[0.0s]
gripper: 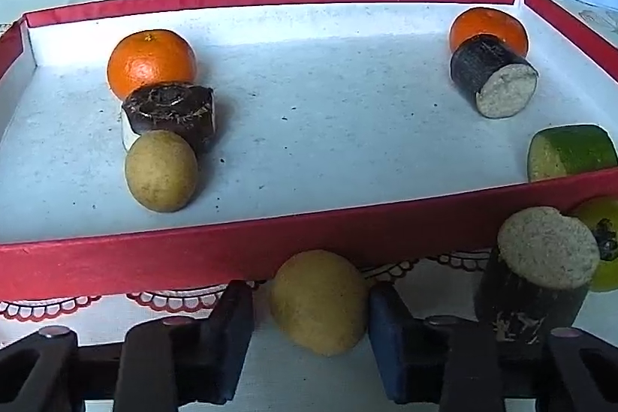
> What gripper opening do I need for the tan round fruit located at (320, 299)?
Somewhere near 0.03 meters.
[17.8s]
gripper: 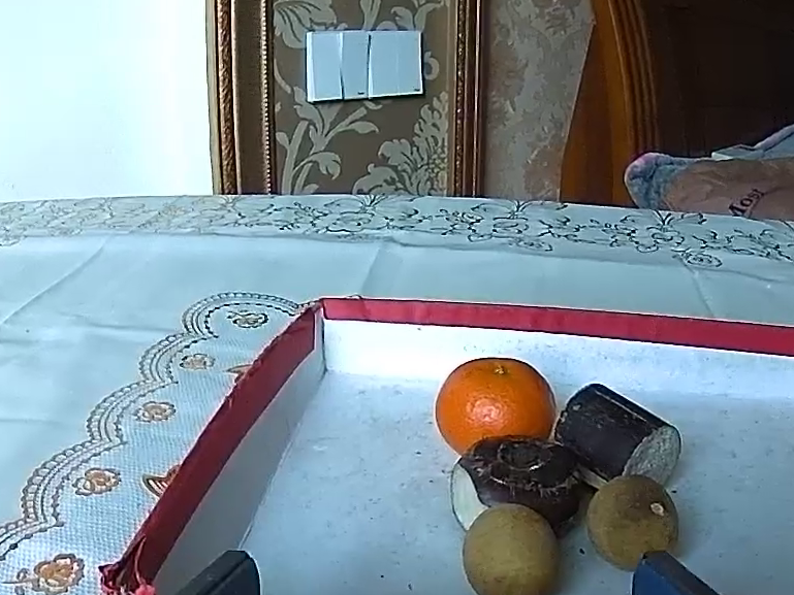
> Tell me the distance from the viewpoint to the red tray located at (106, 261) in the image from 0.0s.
0.16 meters, roughly.
